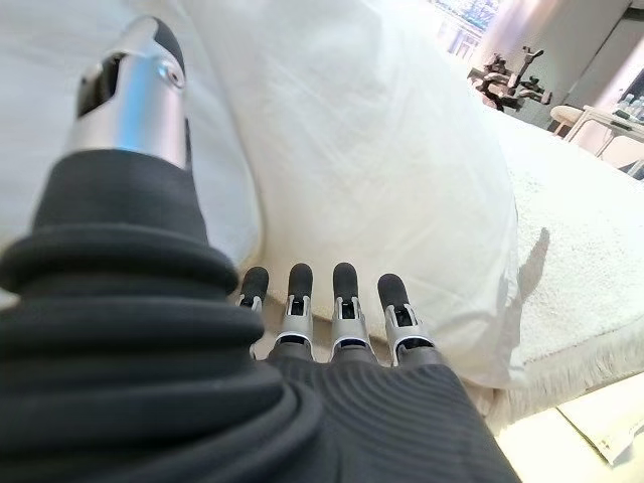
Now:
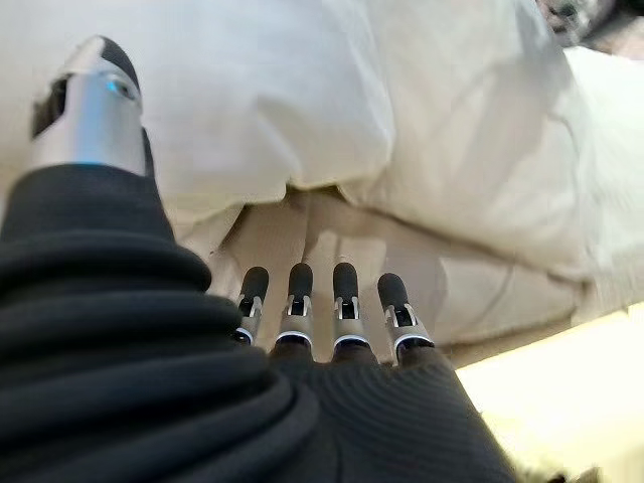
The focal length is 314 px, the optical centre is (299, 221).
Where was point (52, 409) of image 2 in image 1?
on the gripper
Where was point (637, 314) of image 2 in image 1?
[544, 423]
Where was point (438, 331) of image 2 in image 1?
hidden
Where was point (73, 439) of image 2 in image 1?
on the gripper
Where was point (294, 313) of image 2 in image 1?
on the gripper
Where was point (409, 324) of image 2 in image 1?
on the gripper
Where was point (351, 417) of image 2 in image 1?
on the gripper
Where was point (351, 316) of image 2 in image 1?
on the gripper
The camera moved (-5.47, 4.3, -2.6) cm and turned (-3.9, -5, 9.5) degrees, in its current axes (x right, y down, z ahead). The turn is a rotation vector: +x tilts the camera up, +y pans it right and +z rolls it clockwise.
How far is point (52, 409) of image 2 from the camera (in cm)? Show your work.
In image 1: it moves with the camera, so can't triangulate
Depth ≈ 4.3 cm
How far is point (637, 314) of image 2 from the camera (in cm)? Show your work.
In image 1: (544, 423)
Lens distortion: too large to triangulate
Depth ≈ 37.6 cm
